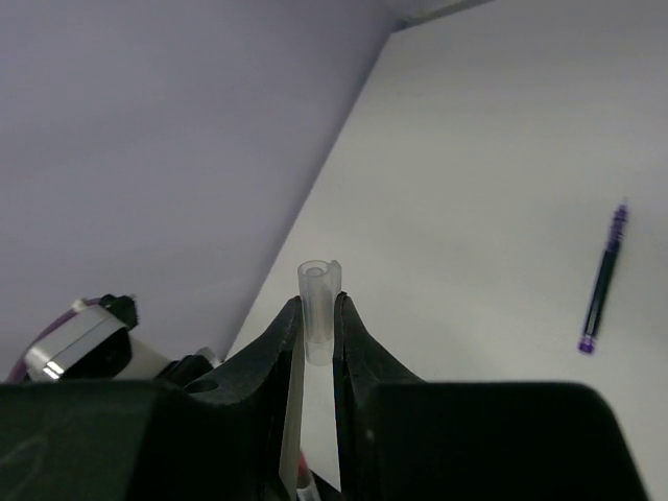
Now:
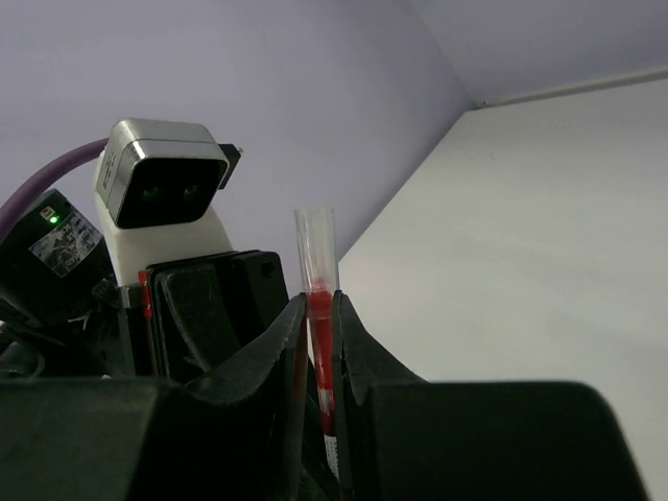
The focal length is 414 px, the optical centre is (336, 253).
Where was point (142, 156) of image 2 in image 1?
moved
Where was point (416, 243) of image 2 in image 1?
[354, 202]
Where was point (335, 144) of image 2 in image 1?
[261, 106]
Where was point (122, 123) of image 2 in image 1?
moved
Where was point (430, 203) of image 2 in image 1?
[363, 154]
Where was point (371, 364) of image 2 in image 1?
on the gripper
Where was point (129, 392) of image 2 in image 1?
on the gripper
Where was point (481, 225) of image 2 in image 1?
[408, 178]
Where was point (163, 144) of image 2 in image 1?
moved
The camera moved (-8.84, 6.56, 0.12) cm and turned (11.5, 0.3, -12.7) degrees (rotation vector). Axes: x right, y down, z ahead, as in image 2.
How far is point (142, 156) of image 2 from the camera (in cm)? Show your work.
Match in image 1: it moved, so can't triangulate
Depth by eye ≈ 15.1 cm
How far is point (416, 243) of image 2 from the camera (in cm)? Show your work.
Match in image 1: (354, 202)
Lens distortion: small
Without the rotation = (354, 202) rotated by (-11.5, -0.3, 12.7) degrees = (353, 290)
Disparity in x = 353 − 416 = -63 px
Pixels from centre = 353 − 336 = 17 px
Depth = (focal length × move right − pixels from centre × move ahead) ÷ disparity = (414 × (-8.84) − 17 × 0.12) ÷ (-63) = (-3659.76 − 2.04) ÷ (-63) = -3661.8 ÷ (-63) = 58.1 cm
